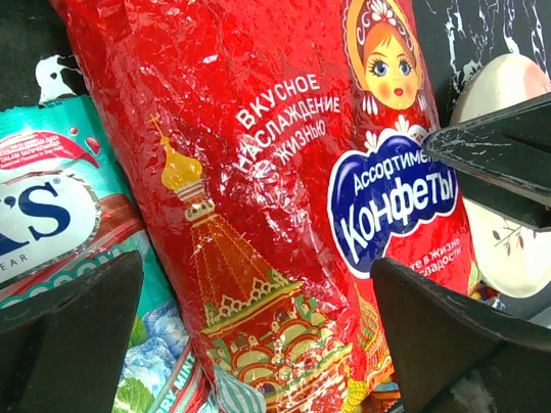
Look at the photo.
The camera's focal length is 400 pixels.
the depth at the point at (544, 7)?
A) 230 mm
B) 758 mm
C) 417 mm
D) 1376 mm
C
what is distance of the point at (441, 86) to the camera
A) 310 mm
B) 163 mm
A
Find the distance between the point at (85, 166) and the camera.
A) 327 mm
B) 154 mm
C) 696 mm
B
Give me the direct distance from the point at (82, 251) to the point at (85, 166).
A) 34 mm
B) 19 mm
A
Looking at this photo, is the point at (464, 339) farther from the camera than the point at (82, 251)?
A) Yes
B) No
B
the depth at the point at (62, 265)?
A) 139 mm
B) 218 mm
A
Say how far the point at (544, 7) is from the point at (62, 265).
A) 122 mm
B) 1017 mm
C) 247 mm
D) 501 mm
D
